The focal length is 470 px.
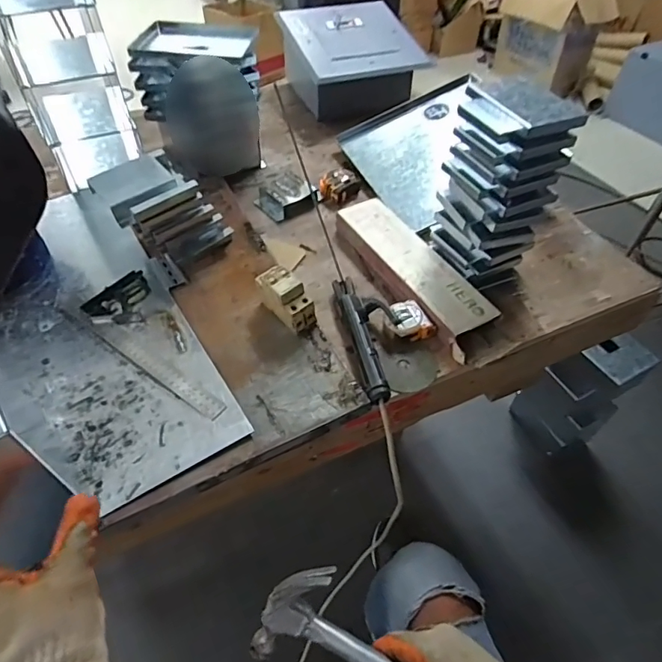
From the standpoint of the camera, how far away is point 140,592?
1.041 meters

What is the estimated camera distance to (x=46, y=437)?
52.8 cm

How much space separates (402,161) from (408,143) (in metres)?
0.054

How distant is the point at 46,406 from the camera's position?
0.554 m

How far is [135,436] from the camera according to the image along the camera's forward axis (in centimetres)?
52.8

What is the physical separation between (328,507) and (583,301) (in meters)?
0.767

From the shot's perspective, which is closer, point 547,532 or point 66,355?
point 66,355

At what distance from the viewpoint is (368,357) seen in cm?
59.3

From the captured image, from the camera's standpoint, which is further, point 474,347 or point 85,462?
point 474,347

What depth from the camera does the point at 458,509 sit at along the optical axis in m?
1.138

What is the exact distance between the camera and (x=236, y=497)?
1141 mm

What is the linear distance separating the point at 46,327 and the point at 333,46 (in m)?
0.819

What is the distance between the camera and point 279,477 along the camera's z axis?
116.8cm

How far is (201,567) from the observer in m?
1.093

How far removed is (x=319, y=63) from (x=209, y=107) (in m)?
0.269

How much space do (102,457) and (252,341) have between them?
221 mm

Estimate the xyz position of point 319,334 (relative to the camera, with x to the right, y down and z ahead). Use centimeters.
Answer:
(-1.5, 0.5, 62.4)

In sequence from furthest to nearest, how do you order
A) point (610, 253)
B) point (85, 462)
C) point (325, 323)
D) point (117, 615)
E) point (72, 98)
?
1. point (117, 615)
2. point (72, 98)
3. point (610, 253)
4. point (325, 323)
5. point (85, 462)

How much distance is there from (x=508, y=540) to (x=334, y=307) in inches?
31.63

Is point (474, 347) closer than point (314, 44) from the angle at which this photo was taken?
Yes

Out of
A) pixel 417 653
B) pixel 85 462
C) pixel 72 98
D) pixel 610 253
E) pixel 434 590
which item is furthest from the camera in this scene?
pixel 72 98

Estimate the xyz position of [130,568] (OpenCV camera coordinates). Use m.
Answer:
(-0.450, 0.536, 1.047)

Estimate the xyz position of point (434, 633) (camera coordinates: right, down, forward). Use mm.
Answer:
(111, 320, 485)
